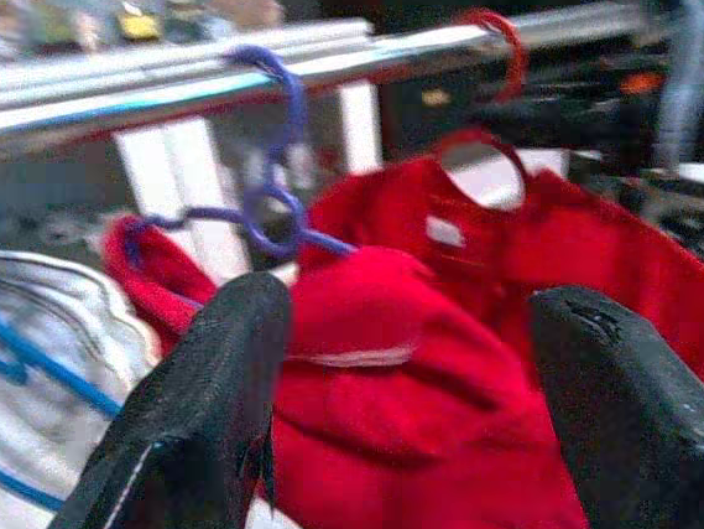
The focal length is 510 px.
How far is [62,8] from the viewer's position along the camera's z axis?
0.877 meters

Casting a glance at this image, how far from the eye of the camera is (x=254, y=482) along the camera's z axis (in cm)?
7.9

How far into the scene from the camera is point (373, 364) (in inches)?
10.65

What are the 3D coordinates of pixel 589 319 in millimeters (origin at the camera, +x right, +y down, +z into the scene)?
(39, 9, 81)

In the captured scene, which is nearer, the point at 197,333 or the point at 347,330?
the point at 197,333

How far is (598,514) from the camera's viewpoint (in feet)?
0.244

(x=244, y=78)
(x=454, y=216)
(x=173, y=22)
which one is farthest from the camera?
(x=173, y=22)

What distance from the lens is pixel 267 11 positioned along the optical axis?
0.998 metres

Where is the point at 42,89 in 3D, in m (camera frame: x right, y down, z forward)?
(-0.120, -0.068, 0.198)

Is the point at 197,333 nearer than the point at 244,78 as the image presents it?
Yes

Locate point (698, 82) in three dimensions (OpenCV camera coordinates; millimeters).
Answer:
(164, -86, 232)

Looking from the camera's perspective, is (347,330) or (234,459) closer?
(234,459)

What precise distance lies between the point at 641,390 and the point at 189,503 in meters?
0.059

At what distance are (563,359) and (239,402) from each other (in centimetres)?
5.4

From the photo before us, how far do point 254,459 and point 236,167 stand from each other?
809mm

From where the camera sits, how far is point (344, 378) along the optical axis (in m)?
0.281

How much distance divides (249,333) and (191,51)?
2.502 feet

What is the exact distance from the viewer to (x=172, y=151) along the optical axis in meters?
0.765

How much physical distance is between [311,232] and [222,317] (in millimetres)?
194

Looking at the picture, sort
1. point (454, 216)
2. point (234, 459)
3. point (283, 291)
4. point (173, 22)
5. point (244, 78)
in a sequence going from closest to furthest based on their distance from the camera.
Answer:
point (234, 459) → point (283, 291) → point (244, 78) → point (454, 216) → point (173, 22)

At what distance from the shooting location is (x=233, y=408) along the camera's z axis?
68mm

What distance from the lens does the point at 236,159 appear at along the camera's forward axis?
837 mm

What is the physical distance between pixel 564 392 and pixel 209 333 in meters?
0.059
